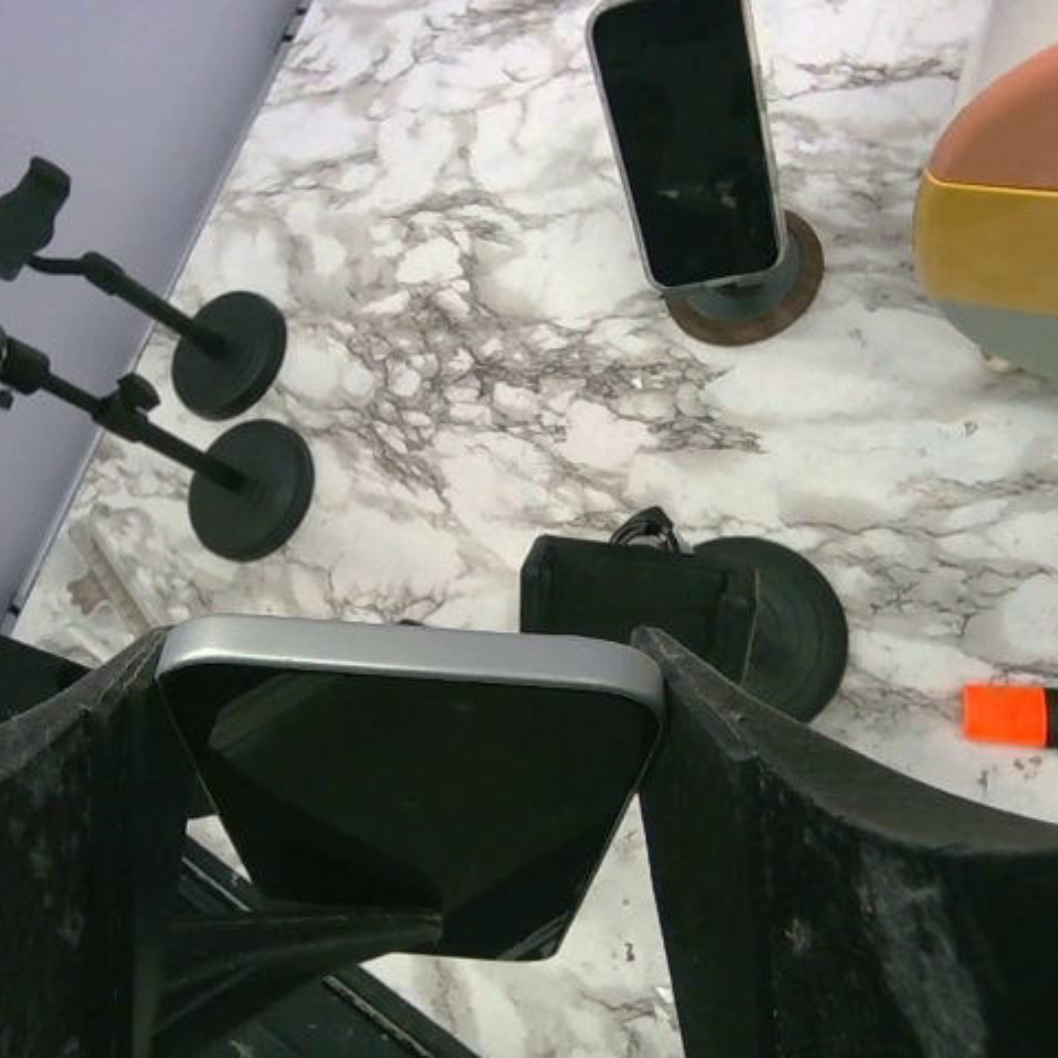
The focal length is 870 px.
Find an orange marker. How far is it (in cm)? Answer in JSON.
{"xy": [1048, 717], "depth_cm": 38.6}
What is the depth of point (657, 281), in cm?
48.4
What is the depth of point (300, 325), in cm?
69.6
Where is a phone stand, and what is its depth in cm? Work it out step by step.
Location: (748, 309)
Opposite edges: (692, 336), (819, 245)
Size in the image = √((819 − 692)² + (336 − 245)²) = 156 px
Real size ≈ 8.9 cm
Depth = focal length × real size / size in the image = 870 × 8.9 / 156 = 49.6 cm
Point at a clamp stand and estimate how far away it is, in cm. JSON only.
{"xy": [230, 353], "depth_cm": 70.4}
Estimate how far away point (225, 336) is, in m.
0.71
